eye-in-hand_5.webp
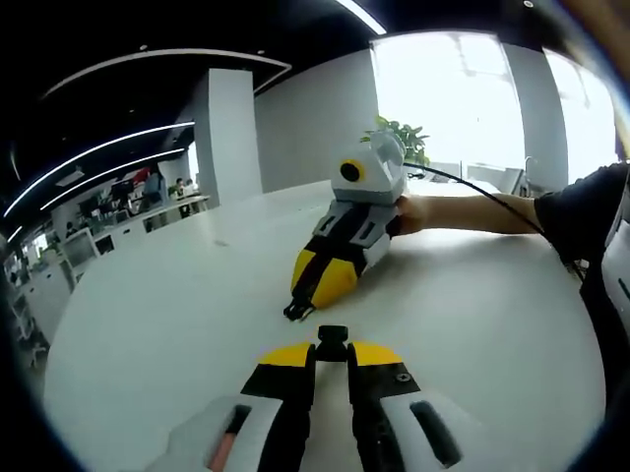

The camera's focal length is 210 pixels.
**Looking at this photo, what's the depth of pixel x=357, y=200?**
9.5 inches.

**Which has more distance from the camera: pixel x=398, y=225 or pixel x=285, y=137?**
Pixel x=285, y=137.

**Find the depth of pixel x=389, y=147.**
7.4 inches.

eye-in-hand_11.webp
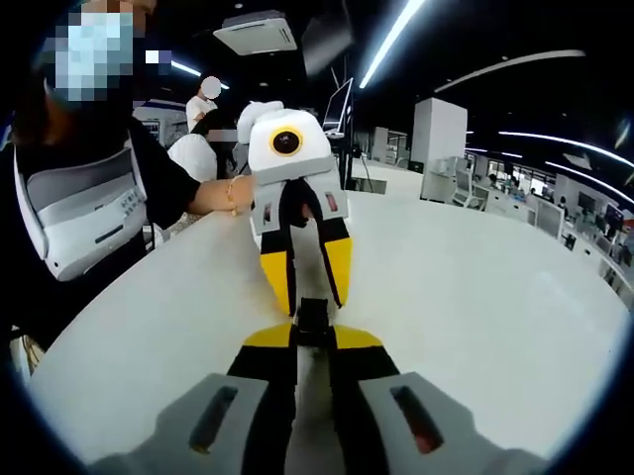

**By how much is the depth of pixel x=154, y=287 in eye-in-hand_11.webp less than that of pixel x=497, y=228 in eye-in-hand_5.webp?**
4.6 inches.

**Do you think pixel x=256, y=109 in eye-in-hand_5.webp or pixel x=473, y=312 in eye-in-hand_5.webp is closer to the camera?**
Pixel x=473, y=312 in eye-in-hand_5.webp.

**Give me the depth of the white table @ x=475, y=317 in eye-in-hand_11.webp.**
5.7 inches.

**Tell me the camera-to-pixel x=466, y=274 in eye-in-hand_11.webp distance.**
8.5 inches.

